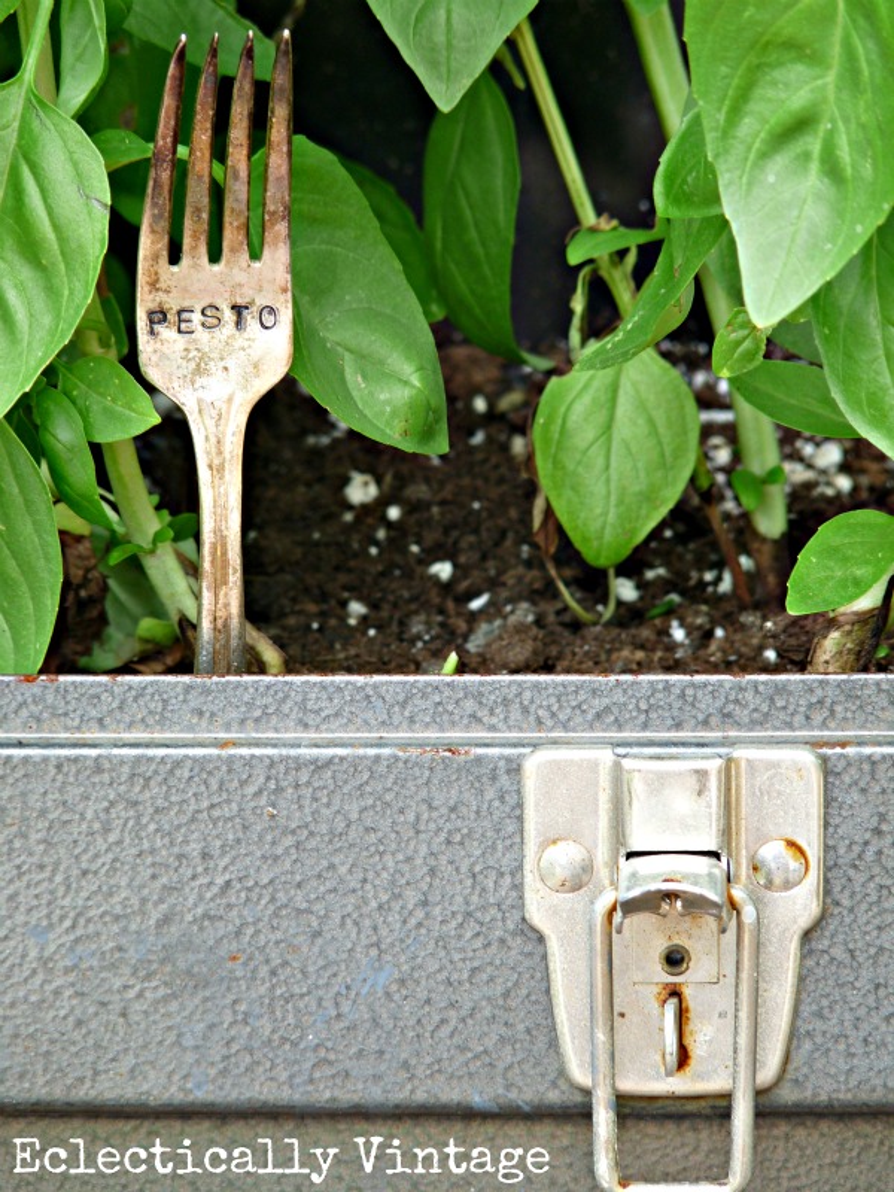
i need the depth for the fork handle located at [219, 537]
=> 30.8 centimetres
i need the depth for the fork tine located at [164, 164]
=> 31.1 centimetres
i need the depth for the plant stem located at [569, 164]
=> 38.4 centimetres
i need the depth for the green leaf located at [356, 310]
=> 32.0 centimetres
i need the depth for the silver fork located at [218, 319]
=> 30.7 centimetres
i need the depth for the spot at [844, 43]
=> 26.8 centimetres
